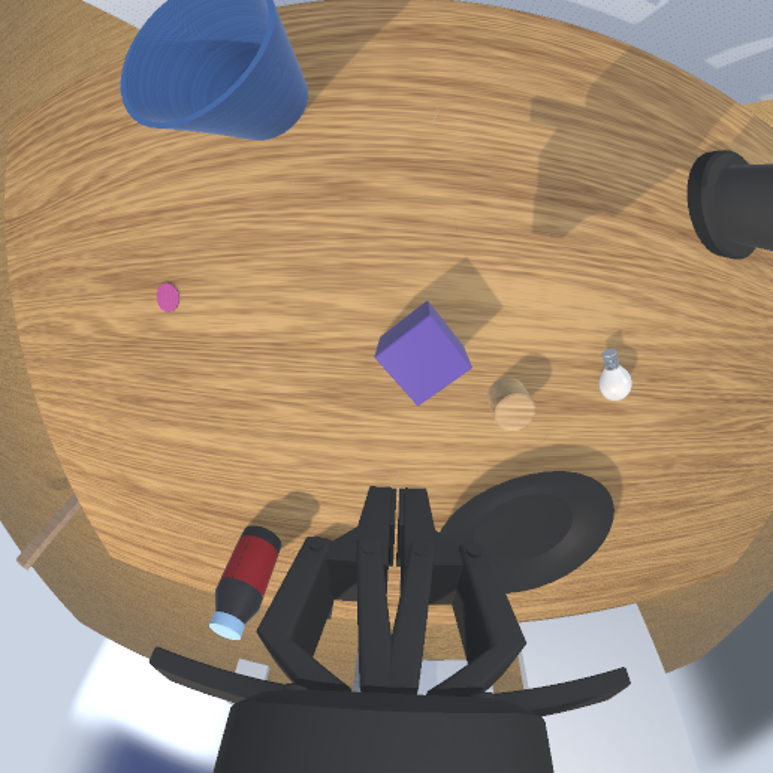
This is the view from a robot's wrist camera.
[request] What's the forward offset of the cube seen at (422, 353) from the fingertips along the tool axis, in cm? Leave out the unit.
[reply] 9.9
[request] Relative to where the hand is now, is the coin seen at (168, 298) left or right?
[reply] left
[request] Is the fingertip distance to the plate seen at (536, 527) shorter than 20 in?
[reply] Yes.
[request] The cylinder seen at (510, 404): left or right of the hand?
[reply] right
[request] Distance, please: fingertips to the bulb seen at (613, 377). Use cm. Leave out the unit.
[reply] 19.3
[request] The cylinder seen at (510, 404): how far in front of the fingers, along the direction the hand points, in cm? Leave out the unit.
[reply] 11.1
